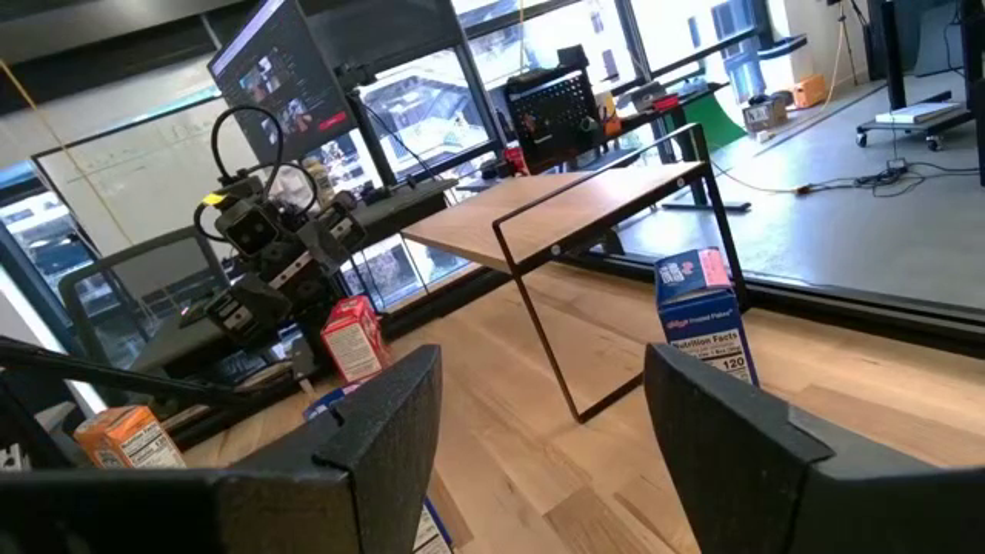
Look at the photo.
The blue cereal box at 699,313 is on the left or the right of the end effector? right
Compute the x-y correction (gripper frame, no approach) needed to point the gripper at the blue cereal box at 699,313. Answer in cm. right by 9.6cm; down by 5.8cm
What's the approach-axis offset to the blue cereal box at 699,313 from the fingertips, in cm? approximately 15.2cm
